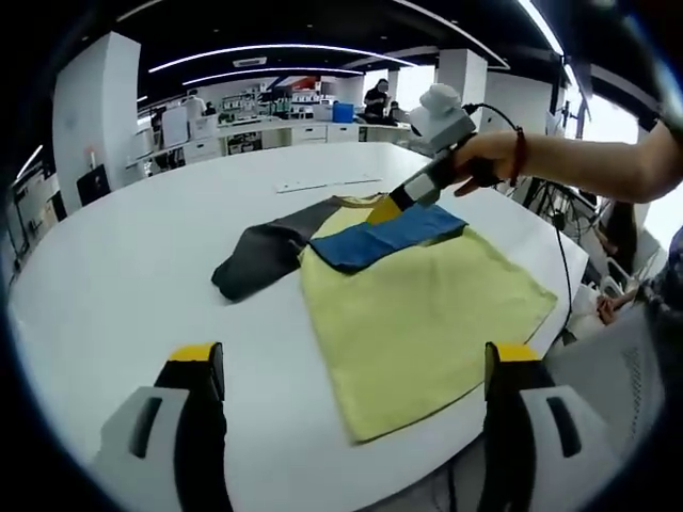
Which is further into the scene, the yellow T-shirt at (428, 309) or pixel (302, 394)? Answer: the yellow T-shirt at (428, 309)
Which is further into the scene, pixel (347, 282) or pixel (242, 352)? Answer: pixel (347, 282)
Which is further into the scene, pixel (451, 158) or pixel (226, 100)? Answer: pixel (226, 100)
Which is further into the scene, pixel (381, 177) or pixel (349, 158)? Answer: pixel (349, 158)
